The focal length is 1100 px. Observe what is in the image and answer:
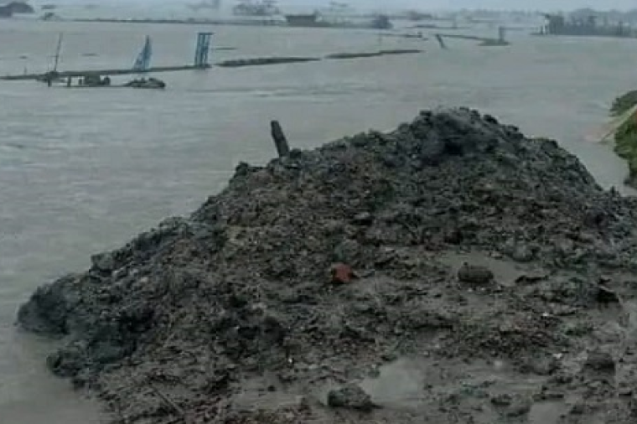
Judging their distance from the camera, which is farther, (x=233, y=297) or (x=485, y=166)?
(x=485, y=166)

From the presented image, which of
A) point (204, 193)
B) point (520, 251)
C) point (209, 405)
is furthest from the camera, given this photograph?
point (204, 193)

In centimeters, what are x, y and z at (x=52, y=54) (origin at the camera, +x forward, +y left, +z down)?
(6368, 1524, -903)

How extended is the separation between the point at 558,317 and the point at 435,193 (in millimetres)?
2520

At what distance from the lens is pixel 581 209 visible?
10.2m

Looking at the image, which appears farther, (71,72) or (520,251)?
(71,72)

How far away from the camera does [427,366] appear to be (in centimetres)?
725

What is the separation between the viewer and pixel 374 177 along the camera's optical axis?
1033 cm

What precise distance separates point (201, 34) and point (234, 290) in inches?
1870

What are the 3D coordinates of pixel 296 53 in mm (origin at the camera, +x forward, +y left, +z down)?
(73125, 1473, -10585)

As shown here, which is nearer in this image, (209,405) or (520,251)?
(209,405)

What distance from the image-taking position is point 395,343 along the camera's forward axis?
760 centimetres

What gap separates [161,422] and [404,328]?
1874mm

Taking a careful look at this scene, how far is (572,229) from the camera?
386 inches

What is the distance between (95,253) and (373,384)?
592cm

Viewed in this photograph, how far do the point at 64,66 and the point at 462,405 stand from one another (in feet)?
161

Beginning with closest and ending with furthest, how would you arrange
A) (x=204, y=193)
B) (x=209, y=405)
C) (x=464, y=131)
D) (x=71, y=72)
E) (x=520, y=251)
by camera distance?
1. (x=209, y=405)
2. (x=520, y=251)
3. (x=464, y=131)
4. (x=204, y=193)
5. (x=71, y=72)

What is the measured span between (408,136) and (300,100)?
24762 mm

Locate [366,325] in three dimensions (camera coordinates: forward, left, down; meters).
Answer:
(7.81, -0.34, 0.80)

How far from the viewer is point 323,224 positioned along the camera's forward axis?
940 cm

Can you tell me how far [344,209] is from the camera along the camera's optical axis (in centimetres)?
984

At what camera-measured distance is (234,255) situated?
28.8ft

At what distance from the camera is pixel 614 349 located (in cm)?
746
